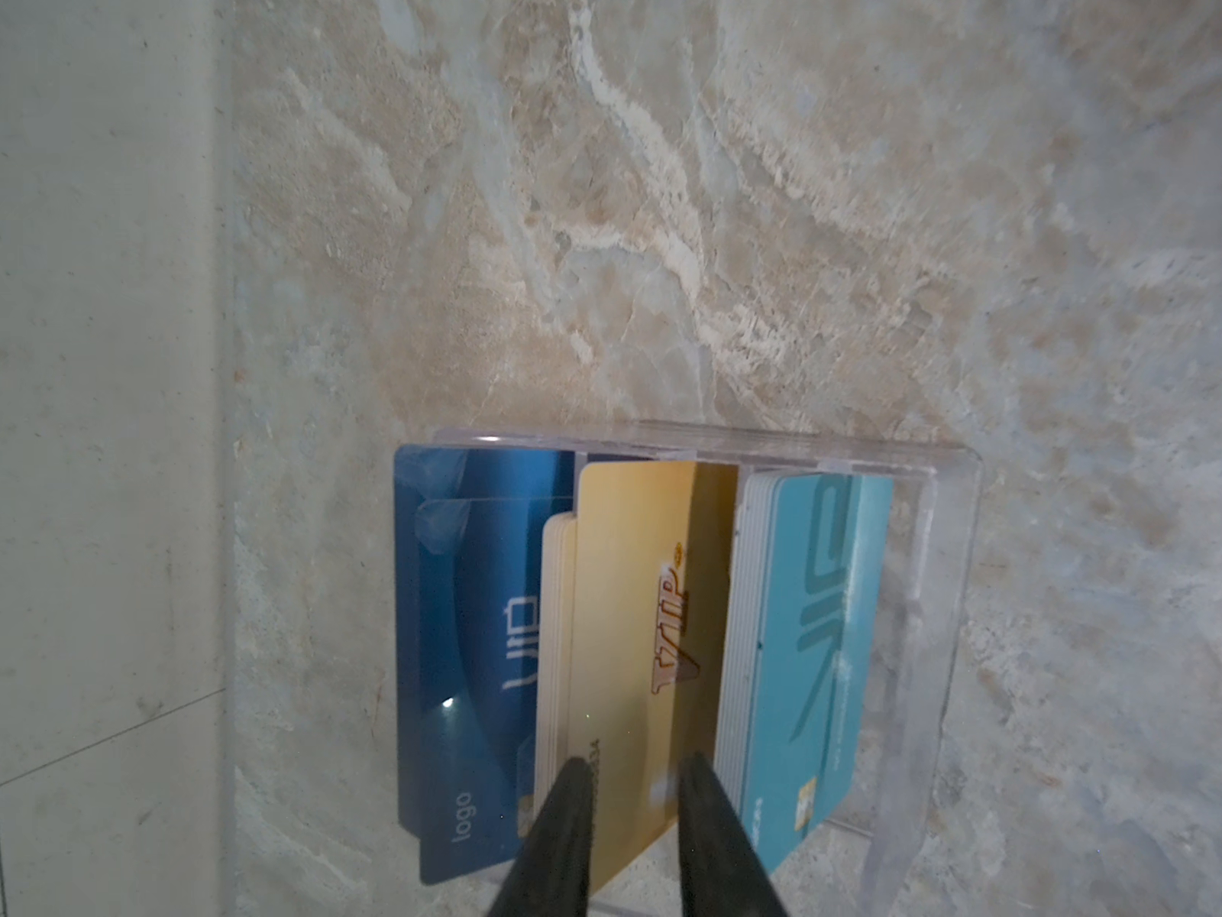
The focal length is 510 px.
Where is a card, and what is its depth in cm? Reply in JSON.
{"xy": [655, 517], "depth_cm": 10.8}
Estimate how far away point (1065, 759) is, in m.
0.13
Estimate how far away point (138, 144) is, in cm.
21.8
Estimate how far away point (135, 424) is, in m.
0.24
